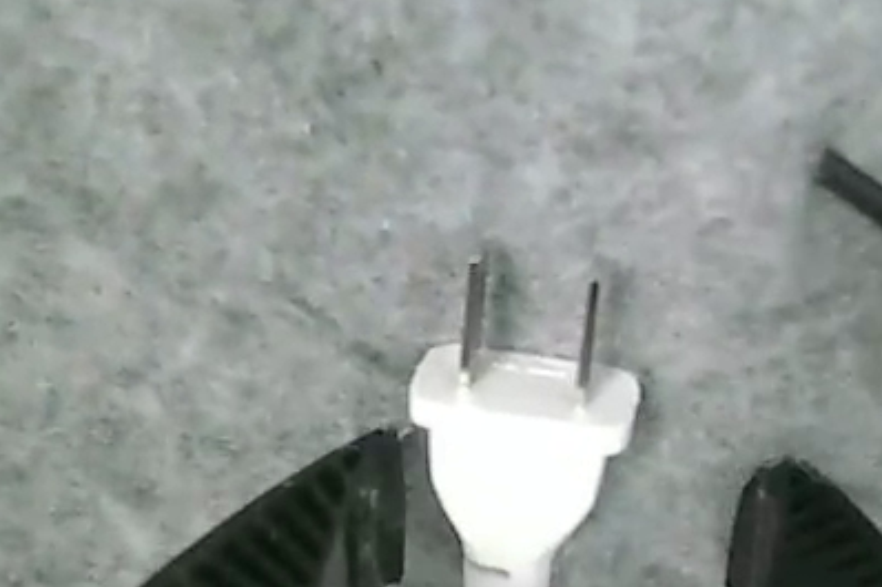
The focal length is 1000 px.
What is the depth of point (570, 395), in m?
0.122
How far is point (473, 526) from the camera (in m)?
0.129
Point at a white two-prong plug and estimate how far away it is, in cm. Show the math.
Pixel: (524, 421)
Endpoints: (407, 412), (595, 497)
Apparent span = √((595 - 407)² + (497 - 412)²) = 206 px
True span ≈ 2.5 cm
Distance from the camera = focal length · true span / apparent span = 1000 · 2.5 / 206 = 12.1 cm
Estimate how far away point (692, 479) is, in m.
0.127
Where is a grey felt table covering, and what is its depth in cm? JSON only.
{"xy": [67, 78], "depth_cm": 12.0}
